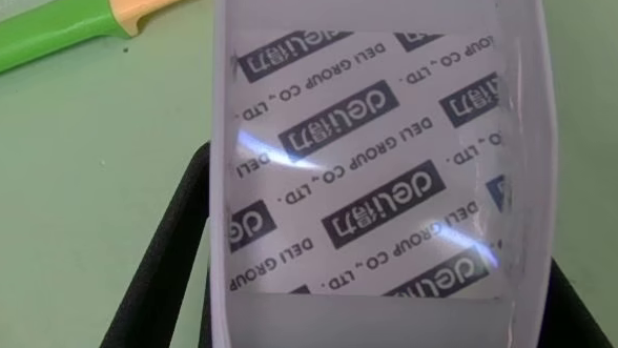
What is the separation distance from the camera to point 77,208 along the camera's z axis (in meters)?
0.187

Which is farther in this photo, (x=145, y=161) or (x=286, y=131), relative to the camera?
(x=145, y=161)

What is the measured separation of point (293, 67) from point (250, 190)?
0.015 m

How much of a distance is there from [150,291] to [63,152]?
0.384 ft

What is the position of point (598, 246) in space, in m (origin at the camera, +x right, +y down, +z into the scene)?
(0.070, 0.018, 0.169)

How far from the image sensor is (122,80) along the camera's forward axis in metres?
0.197

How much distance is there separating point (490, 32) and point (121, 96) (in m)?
0.137

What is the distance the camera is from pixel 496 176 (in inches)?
2.99

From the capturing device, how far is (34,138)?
195 millimetres

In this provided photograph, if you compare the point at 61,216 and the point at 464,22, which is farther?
the point at 61,216

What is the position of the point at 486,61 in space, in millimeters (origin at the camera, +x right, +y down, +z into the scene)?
(20, -13, 80)

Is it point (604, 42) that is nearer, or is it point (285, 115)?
point (285, 115)

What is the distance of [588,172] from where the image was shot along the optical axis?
175 mm

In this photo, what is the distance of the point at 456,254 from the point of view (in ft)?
0.242

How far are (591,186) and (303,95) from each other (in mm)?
120

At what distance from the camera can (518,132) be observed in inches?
3.04

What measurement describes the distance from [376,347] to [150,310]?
3.2 cm

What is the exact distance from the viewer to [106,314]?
17.7cm

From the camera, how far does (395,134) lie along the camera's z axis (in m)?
0.077

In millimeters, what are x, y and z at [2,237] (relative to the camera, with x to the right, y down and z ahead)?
(-86, 18, 187)

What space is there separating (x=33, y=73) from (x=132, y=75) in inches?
1.25
